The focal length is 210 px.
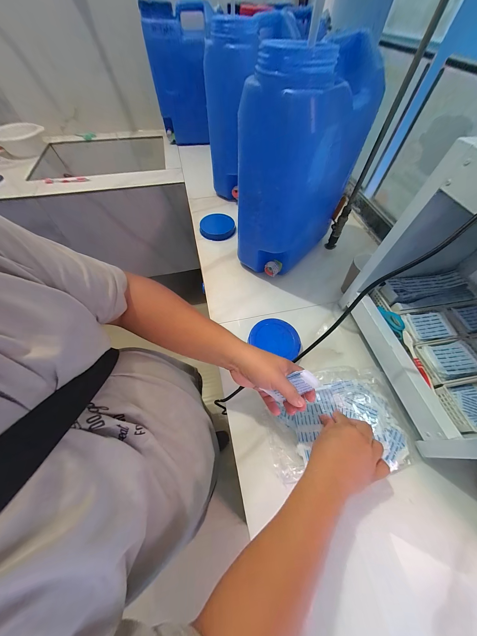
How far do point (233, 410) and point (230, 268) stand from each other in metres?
0.405

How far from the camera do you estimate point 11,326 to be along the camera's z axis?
0.554 ft

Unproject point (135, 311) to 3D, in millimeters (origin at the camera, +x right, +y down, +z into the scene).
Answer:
(-161, -10, 329)

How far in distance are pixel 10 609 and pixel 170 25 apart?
1539mm

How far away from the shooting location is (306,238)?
1.806 ft

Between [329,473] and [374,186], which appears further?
[374,186]

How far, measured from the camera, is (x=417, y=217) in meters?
0.341

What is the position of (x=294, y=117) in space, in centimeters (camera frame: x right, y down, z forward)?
(8.6, -30.9, 32.3)

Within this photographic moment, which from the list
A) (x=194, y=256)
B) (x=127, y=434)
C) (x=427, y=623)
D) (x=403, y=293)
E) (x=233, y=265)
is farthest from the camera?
(x=194, y=256)

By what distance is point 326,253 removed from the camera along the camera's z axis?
71.3 centimetres

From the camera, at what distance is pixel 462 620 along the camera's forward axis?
0.284 metres

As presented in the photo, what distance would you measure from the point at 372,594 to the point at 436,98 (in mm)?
981

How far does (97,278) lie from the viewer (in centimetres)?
28.1

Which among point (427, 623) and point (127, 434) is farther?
point (427, 623)

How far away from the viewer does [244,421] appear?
1.382 ft

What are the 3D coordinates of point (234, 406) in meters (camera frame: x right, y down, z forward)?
(-0.008, 0.184, 0.437)

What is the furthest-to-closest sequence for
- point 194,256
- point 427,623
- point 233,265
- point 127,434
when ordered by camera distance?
point 194,256, point 233,265, point 427,623, point 127,434

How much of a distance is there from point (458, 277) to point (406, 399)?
32.5 cm

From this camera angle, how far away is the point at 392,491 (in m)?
0.361

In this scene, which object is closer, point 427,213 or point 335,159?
point 427,213

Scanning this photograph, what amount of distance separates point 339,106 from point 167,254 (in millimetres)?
1027

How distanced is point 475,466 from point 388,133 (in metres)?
0.831

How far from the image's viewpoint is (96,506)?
0.177 meters
